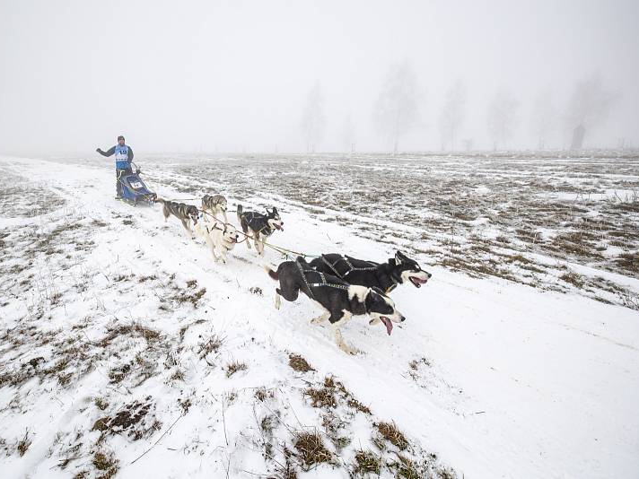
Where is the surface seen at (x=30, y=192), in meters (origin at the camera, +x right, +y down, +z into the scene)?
(-14.67, -2.38, 14.04)

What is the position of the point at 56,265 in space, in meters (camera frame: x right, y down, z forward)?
(-5.97, 0.60, 6.30)

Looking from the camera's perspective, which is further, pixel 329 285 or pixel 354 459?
pixel 329 285

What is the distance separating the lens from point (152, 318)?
4.67m

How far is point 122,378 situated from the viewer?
357 centimetres

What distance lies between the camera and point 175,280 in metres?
5.94

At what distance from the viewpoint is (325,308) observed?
4.58 m

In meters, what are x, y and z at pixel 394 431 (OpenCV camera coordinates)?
(0.83, 2.15, 3.29)

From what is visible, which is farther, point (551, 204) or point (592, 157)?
point (592, 157)

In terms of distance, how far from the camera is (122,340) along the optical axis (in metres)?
4.17

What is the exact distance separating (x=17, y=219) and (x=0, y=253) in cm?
375

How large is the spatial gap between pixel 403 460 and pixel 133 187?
495 inches

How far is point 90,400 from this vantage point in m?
3.29

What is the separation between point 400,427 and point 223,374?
2243mm

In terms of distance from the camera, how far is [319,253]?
7609 mm

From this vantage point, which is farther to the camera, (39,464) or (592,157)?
(592,157)

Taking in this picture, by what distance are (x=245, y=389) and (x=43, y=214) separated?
37.9 feet

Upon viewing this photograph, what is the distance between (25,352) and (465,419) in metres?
5.93

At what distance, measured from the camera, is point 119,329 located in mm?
4377

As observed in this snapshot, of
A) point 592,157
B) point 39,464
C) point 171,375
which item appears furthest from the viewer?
point 592,157

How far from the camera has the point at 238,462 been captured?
2811 millimetres

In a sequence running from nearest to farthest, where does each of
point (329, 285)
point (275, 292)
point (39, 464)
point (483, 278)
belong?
1. point (39, 464)
2. point (329, 285)
3. point (275, 292)
4. point (483, 278)

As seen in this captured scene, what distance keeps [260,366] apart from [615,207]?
43.3ft
